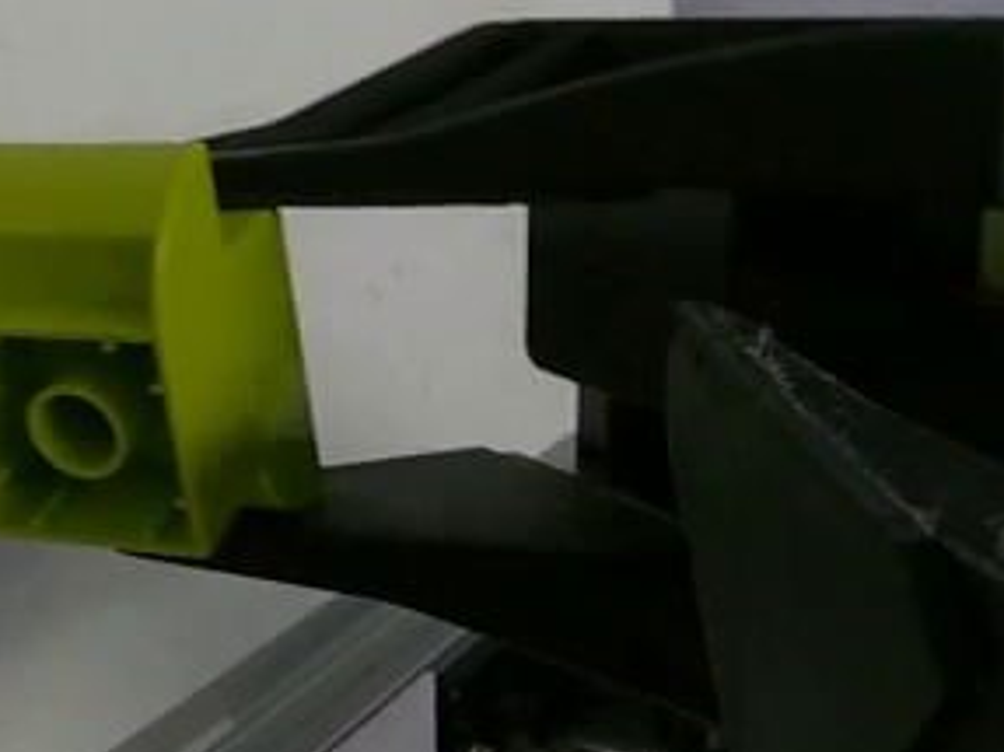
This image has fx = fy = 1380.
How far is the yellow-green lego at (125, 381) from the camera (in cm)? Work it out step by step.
Real size ≈ 5.2 cm
Opposite edges: (90, 144), (151, 549)
Size in pixels = √((151 − 90)² + (549 − 144)²) = 410 px
Distance = focal length × real size / size in pixels = 1380 × 5.2 / 410 = 17.5 cm
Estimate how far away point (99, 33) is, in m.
0.38
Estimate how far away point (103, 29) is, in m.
0.38
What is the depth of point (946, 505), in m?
0.09
